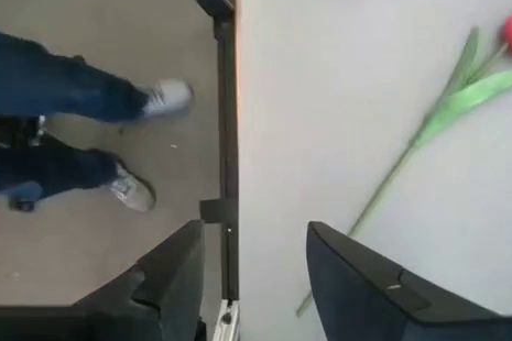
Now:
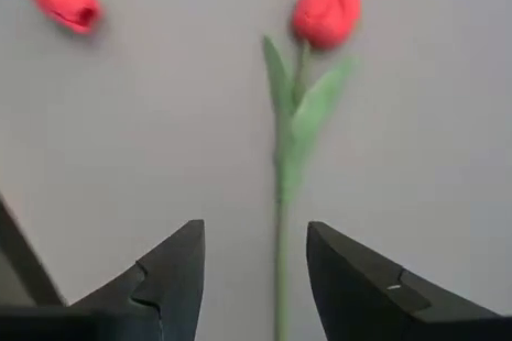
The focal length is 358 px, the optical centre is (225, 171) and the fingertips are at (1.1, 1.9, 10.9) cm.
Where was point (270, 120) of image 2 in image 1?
[440, 87]
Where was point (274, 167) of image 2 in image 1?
[421, 121]
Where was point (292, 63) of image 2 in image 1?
[485, 54]
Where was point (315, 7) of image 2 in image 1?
out of view
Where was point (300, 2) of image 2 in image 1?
out of view
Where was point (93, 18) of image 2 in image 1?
out of view
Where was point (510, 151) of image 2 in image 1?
out of view
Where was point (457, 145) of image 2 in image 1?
out of view
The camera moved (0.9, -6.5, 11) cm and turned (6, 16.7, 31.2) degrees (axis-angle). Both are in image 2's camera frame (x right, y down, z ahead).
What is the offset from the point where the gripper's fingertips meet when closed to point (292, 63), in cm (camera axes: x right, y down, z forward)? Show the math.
Same point in image 1: (485, 54)
Lens distortion: small
With the camera's turn undone = (485, 54) rotated by (-6, -16.7, -31.2) degrees = (278, 30)
Disparity in y = 30 - 63 = -33 px
Pixels from centre = 30 - 171 = -141 px
Depth = (focal length × move down - pixels from centre × move ahead) / disparity = (358 × (-6.5) - (-141) × 11) / (-33) = (-2327 - (-1551)) / (-33) = -776 / (-33) = 23.5 cm
Right of the camera = (x - centre x) × depth / focal length = (292 - 225) × 23.5 / 358 = 4.4 cm
Down from the camera = (y - centre y) × depth / focal length = (63 - 171) × 23.5 / 358 = -7.1 cm
From the fingertips = (right, down, depth) - fingertips = (4.4, -7.1, 23.5) - (1.1, 1.9, 10.9) = (3.3, -9.0, 12.6) cm
Would the fingertips close on that exact spot? no
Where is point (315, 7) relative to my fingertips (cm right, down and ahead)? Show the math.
Same point in image 1: out of view, so can't triangulate
Depth ≈ 21.1 cm
Right of the camera ≈ 5.4 cm
Down from the camera ≈ -9.8 cm
From the fingertips = (right, down, depth) - fingertips = (5.4, -9.8, 21.1) - (1.1, 1.9, 10.9) = (4.3, -11.7, 10.2) cm
Would the fingertips close on that exact spot? no
